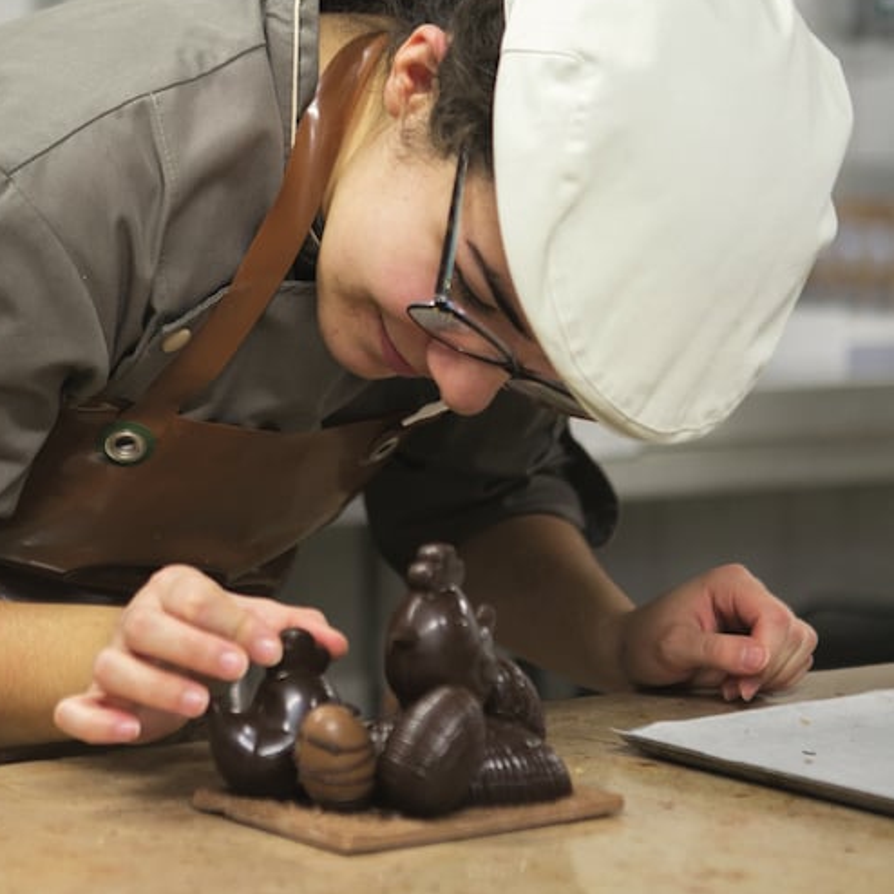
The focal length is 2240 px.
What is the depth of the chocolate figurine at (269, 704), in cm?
115.5
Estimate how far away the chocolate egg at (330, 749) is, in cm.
111.9
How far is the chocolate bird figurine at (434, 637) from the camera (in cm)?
116.1
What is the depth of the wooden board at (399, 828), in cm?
111.7
